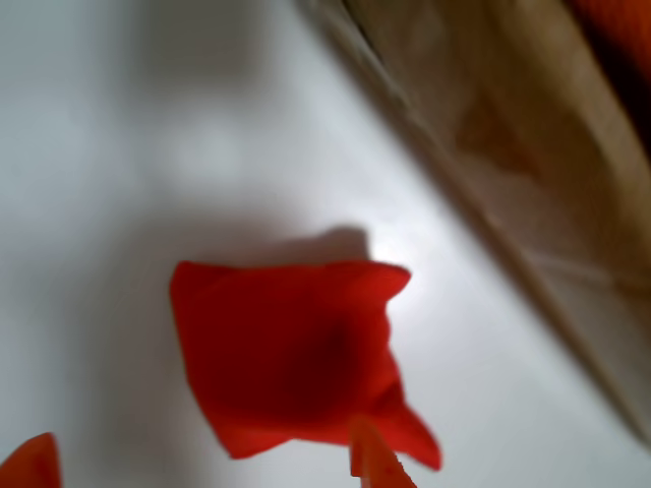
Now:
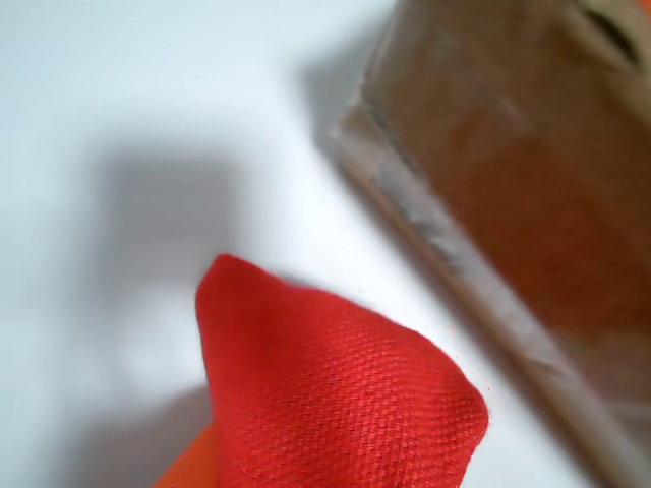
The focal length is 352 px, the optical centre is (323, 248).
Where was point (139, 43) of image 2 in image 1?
out of view
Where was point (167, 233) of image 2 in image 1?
[182, 117]
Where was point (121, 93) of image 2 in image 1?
out of view
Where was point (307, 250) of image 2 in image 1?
[301, 125]
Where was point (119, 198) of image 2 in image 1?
[138, 89]
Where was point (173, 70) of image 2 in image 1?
out of view
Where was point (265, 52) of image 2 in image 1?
out of view
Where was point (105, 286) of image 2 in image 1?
[145, 165]
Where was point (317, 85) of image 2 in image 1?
out of view
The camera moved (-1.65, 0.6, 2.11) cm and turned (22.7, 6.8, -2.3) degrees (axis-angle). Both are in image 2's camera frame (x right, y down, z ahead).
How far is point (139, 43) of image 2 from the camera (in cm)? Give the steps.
Same point in image 1: out of view, so can't triangulate
Estimated depth ≈ 9.8 cm
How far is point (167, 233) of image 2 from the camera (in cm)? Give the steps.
Same point in image 1: (182, 117)
Lens distortion: small
With the camera's turn undone = (182, 117) rotated by (-22.7, -6.8, 2.3) degrees = (145, 253)
Shift in x = 145 - 167 = -22 px
Pixels from centre = 145 - 323 = -178 px
Depth = (focal length * move right - pixels from centre * move ahead) / shift = (352 * (-1.65) - (-178) * 2.11) / (-22) = (-580.8 - (-375.58)) / (-22) = -205.22 / (-22) = 9.3 cm
